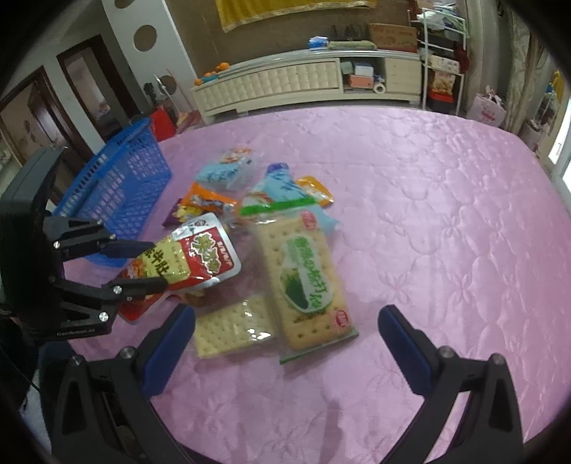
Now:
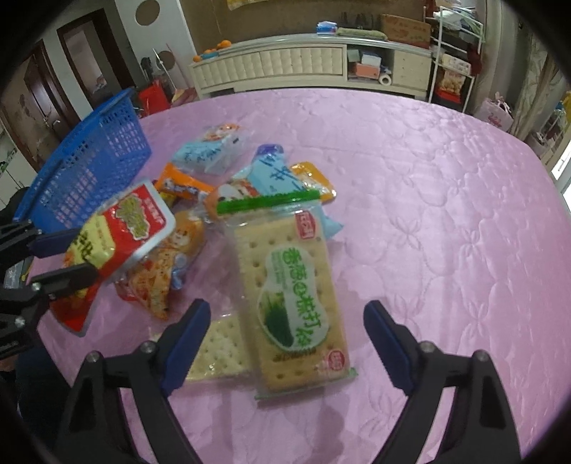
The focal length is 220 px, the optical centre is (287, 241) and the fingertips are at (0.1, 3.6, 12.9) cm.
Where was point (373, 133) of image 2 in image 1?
[363, 145]
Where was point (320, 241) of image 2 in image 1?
[320, 230]
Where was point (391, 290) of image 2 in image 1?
[383, 269]
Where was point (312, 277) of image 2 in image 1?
[317, 256]
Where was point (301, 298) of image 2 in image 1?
[310, 271]
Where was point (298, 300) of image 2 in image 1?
[308, 273]
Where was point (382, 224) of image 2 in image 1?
[372, 219]
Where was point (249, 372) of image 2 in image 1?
[274, 338]
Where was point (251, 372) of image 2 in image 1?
[275, 337]
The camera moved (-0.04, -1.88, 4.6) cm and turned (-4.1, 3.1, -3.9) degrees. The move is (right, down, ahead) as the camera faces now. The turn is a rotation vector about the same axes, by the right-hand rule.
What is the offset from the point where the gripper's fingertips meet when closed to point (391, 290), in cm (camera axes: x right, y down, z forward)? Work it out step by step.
In image 1: (383, 269)
Lens distortion: too large to triangulate
Depth by eye ≈ 14.0 cm
Right of the camera ≈ 7.3 cm
Down from the camera ≈ 3.5 cm
From the fingertips = (right, down, depth) − fingertips = (7.3, 3.5, 14.0) − (0.1, 3.6, 12.9) = (7.2, -0.1, 1.1) cm
Between the fingers? no
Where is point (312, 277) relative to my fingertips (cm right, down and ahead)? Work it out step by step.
In image 1: (317, 256)
Lens distortion: small
Without the rotation = (317, 256) rotated by (4.1, -3.1, 3.9) degrees = (304, 242)
Disparity in y = 242 − 277 = -35 px
Pixels from centre = 242 − 241 = 1 px
Depth = (focal length × move down − pixels from centre × move ahead) / disparity = (220 × (-1.88) − 1 × 4.6) / (-35) = (-413.6 − 4.6) / (-35) = -418.2 / (-35) = 11.9 cm
Right of the camera = (x − centre x) × depth / focal length = (312 − 287) × 11.9 / 220 = 1.4 cm
Down from the camera = (y − centre y) × depth / focal length = (277 − 241) × 11.9 / 220 = 1.9 cm
From the fingertips = (right, down, depth) − fingertips = (1.4, 1.9, 11.9) − (0.1, 3.6, 12.9) = (1.3, -1.7, -1.0) cm
Between the fingers? no
